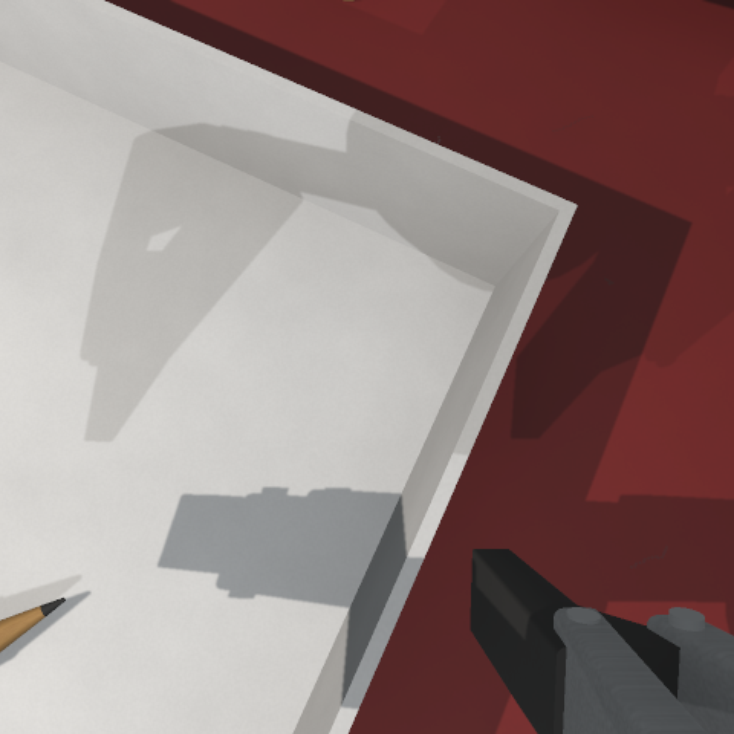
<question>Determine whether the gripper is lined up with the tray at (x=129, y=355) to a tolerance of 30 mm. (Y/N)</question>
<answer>N</answer>
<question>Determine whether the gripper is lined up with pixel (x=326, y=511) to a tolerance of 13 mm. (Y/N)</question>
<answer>N</answer>
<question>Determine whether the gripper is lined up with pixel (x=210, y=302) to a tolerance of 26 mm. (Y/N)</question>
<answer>N</answer>
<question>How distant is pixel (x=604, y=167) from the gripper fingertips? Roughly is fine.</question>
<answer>I'd put it at 173 mm.</answer>
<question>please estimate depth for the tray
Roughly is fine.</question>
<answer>It's 192 mm away.</answer>
